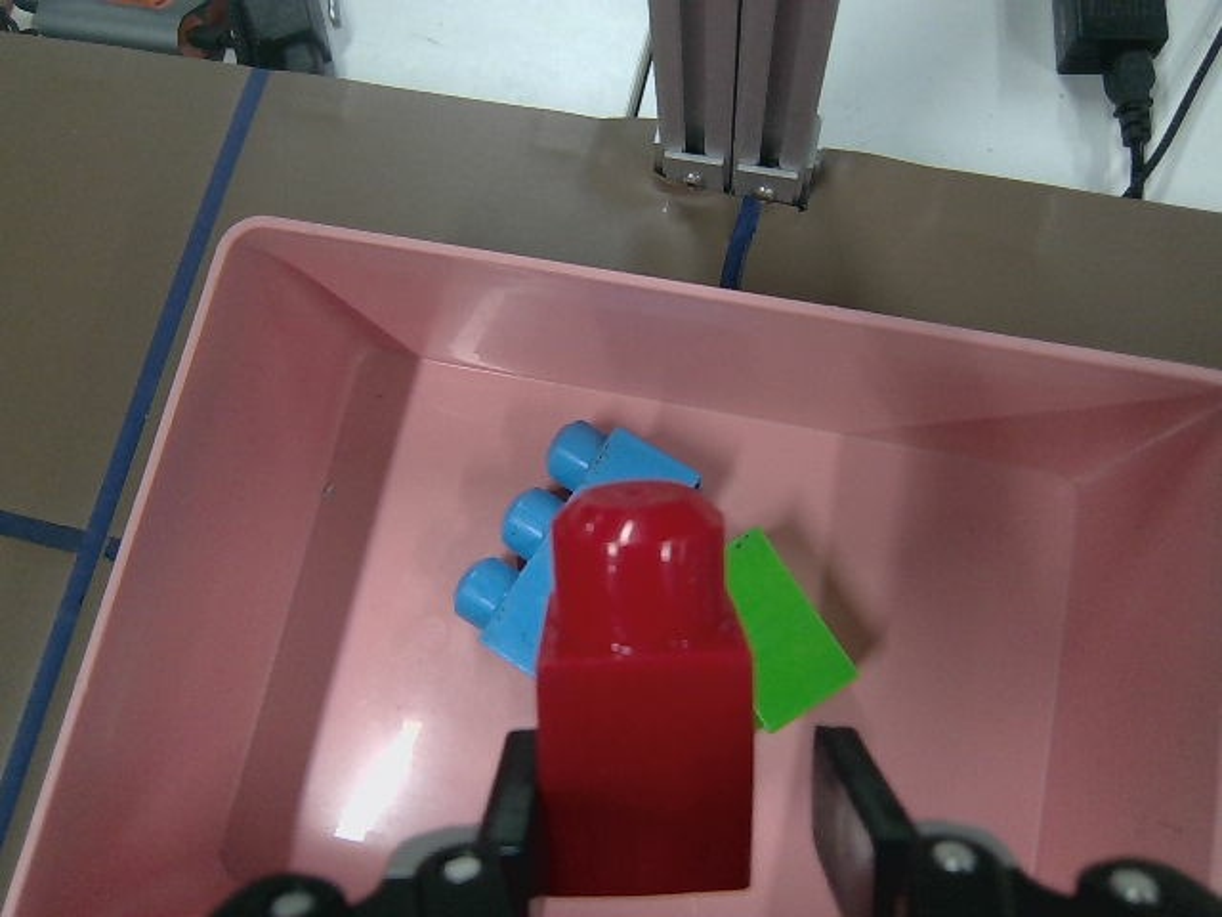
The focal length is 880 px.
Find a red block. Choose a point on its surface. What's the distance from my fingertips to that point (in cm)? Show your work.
Where the fingertips would meet: pixel (682, 784), depth ≈ 16.0 cm
Red block: pixel (646, 721), depth ≈ 13.0 cm
Ahead = object depth - fingertip depth = 13.0 - 16.0 = -3.0 cm
Right of the fingertips ≈ -0.7 cm
Down from the fingertips ≈ -2.1 cm
Straight-line distance = √(ahead² + right² + down²) = √((-3.0)² + (-0.7)² + (-2.1)²) = 3.7 cm
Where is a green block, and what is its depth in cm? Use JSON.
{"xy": [799, 660], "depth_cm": 30.9}
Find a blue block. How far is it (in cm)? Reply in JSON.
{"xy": [503, 600], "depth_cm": 32.2}
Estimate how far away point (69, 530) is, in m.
0.38
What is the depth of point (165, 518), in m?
0.28
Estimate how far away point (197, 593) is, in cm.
30.4
